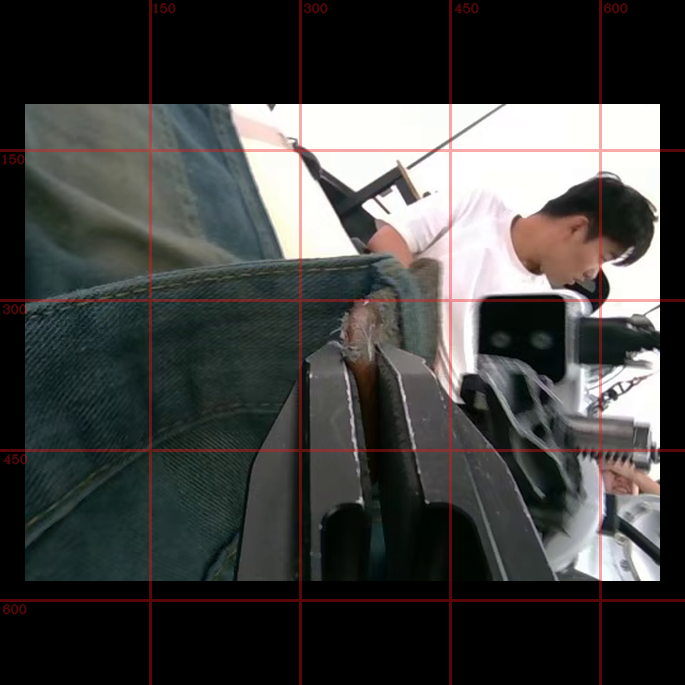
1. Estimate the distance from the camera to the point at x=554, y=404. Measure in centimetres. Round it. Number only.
19
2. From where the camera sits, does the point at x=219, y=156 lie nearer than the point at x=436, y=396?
No.
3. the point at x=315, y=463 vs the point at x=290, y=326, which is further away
point at x=290, y=326
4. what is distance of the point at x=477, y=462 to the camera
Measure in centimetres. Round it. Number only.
7
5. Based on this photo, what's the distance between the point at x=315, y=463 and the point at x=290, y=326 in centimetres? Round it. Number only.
7
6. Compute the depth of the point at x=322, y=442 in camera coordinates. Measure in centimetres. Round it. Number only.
7
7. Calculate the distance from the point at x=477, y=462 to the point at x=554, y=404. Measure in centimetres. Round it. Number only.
13
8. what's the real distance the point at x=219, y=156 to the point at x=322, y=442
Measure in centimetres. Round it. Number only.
33
